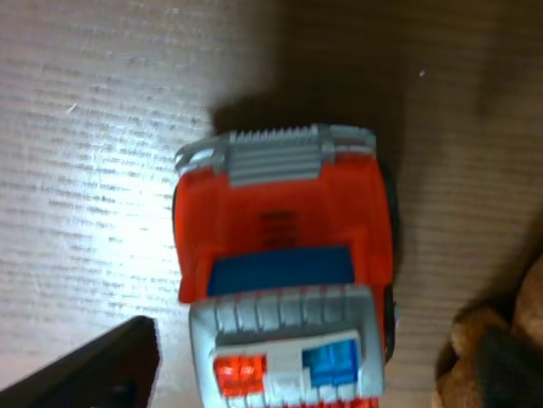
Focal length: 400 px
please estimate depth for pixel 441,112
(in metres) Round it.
It's 0.12m away.
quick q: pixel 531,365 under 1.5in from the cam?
No
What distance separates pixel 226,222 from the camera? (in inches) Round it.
Roughly 4in.
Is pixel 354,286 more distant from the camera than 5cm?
Yes
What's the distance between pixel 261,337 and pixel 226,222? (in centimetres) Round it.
I get 3cm.
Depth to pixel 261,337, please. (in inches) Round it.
Close to 3in.
